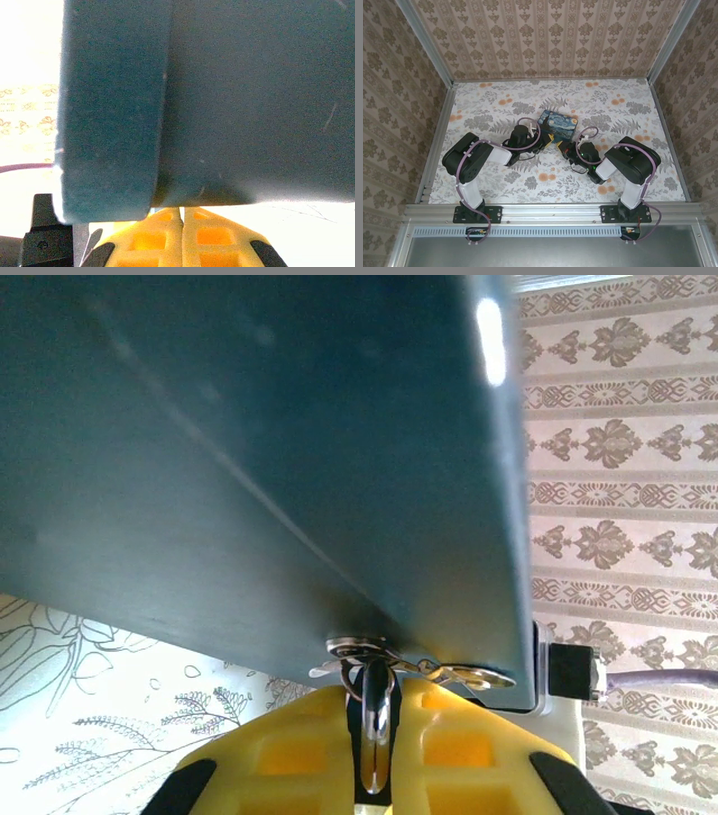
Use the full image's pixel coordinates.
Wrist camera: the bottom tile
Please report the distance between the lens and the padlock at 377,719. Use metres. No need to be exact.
Close to 0.07 metres.

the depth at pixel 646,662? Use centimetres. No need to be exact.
About 58 centimetres from the camera.

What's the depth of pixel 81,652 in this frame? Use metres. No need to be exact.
The camera is 0.10 metres from pixel 81,652.

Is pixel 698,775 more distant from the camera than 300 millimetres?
Yes

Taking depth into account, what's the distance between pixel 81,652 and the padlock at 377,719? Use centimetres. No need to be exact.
Around 7 centimetres.

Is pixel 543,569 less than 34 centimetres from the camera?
No

